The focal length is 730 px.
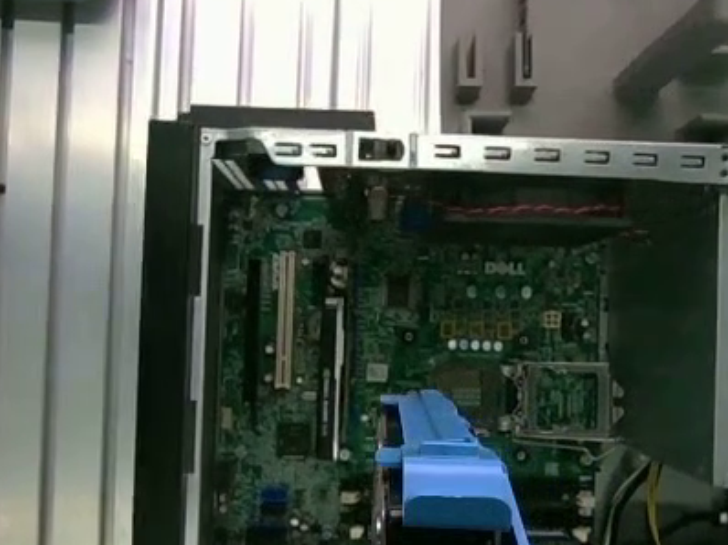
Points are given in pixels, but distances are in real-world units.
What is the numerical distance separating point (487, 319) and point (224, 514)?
0.209 metres

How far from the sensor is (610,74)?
48.9 centimetres

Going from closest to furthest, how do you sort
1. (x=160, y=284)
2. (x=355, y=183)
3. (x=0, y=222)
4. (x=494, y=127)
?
(x=160, y=284) → (x=355, y=183) → (x=494, y=127) → (x=0, y=222)

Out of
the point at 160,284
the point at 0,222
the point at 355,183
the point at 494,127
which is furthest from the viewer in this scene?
the point at 0,222

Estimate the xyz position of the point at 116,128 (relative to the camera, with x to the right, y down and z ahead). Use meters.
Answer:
(-0.165, -0.096, 0.494)

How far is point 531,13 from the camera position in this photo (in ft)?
1.616

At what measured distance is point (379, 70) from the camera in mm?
497

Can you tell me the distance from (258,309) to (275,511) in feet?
0.416

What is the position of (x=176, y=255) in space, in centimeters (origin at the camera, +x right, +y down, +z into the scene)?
(-8.0, -0.7, 31.2)

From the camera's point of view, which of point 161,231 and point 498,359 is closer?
point 161,231

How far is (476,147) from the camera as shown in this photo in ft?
1.036

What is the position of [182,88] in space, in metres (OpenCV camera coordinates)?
(-0.122, -0.123, 0.496)

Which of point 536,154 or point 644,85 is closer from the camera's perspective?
point 536,154

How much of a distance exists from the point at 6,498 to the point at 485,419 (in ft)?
1.044

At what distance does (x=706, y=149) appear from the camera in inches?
12.51

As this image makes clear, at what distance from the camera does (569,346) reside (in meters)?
0.466

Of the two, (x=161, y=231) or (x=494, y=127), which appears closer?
(x=161, y=231)

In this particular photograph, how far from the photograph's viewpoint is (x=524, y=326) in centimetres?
46.7

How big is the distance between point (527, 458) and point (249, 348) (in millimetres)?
192

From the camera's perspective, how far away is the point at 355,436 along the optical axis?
46.3 centimetres

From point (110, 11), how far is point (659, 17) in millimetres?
372

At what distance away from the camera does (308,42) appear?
498 millimetres

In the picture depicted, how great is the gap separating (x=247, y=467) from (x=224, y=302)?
0.347 feet
